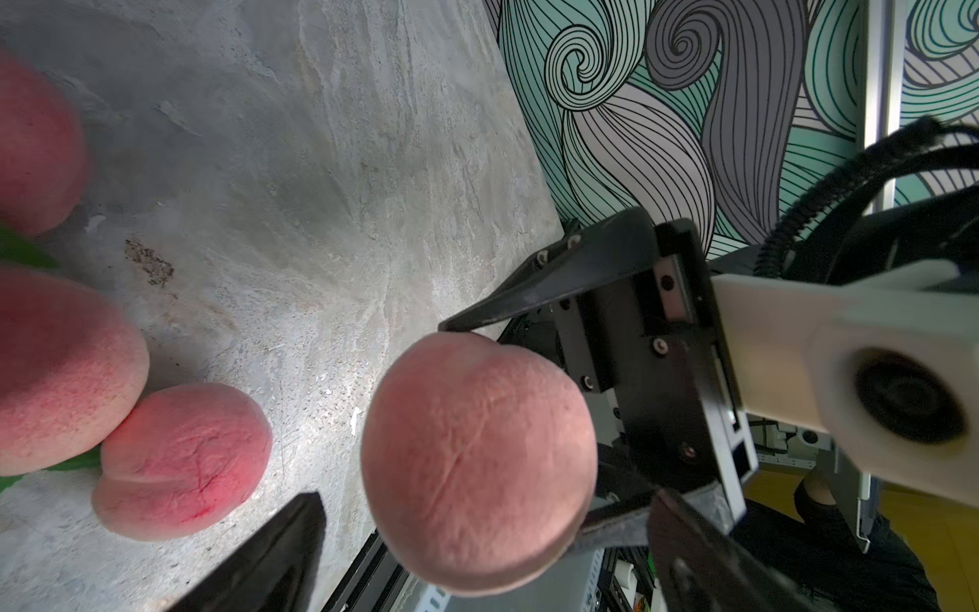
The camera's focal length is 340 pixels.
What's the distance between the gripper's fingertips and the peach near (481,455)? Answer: 16 mm.
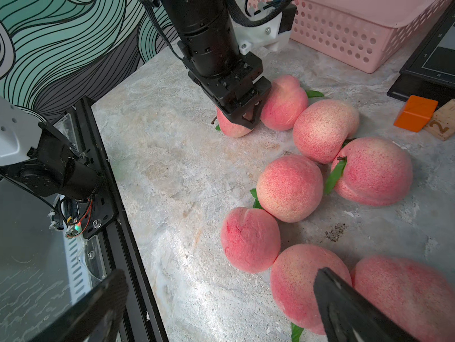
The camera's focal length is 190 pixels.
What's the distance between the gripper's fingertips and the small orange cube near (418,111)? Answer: 321 mm.
